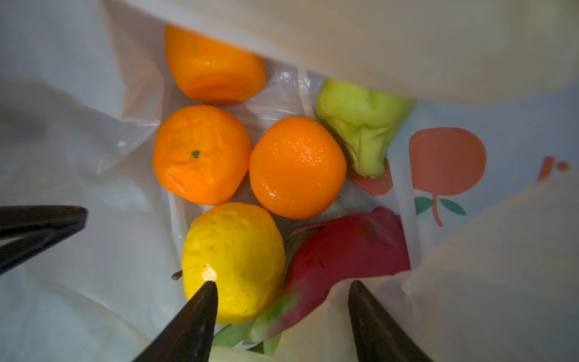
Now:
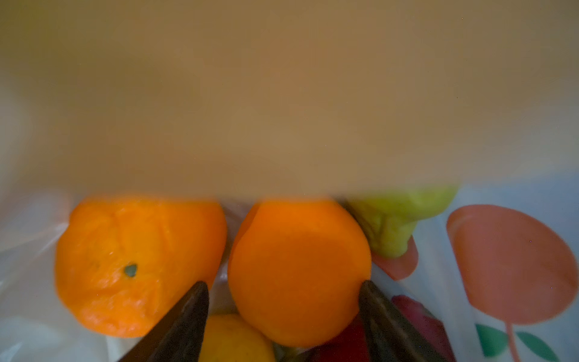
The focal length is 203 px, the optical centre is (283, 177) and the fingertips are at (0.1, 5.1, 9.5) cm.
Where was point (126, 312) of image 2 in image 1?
[189, 178]
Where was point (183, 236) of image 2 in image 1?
[226, 141]
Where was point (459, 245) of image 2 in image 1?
[414, 153]
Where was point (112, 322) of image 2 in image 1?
[180, 183]
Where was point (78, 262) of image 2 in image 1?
[168, 143]
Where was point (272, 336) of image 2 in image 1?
[275, 208]
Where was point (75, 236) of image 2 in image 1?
[168, 129]
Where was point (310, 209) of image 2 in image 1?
[303, 127]
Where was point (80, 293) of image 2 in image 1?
[166, 161]
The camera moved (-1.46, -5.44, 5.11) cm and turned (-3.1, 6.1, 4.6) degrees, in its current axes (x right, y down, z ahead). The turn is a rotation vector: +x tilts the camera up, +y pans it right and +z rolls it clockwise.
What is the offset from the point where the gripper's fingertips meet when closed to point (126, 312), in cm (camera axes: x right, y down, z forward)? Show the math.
Same point in image 1: (189, 178)
Lens distortion: small
Corrected for the turn = (189, 178) rotated by (3.1, -6.1, -4.6) degrees = (161, 176)
Shift in y = 176 - 312 = -136 px
Pixels from centre = 176 - 177 = -1 px
Depth = (focal length × move down - pixels from centre × move ahead) / shift = (203 × (-5.44) - (-1) × 5.11) / (-136) = (-1104.32 - (-5.11)) / (-136) = -1099.21 / (-136) = 8.1 cm
Right of the camera ≈ -6.3 cm
Down from the camera ≈ 5.1 cm
From the fingertips = (right, down, depth) - fingertips = (-6.3, 5.1, 8.1) - (0.1, 5.1, 9.5) = (-6.4, 0.0, -1.4) cm
Is that point where the fingertips would close? no
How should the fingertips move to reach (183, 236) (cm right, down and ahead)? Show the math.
Same point in image 1: (226, 141)
Lens distortion: small, but non-square pixels can throw off triangulation
Estimated depth ≈ 9.4 cm
Right of the camera ≈ -4.7 cm
Down from the camera ≈ 2.6 cm
From the fingertips = (right, down, depth) - fingertips = (-4.7, 2.6, 9.4) - (0.1, 5.1, 9.5) = (-4.8, -2.5, -0.1) cm
Is that point where the fingertips would close? no
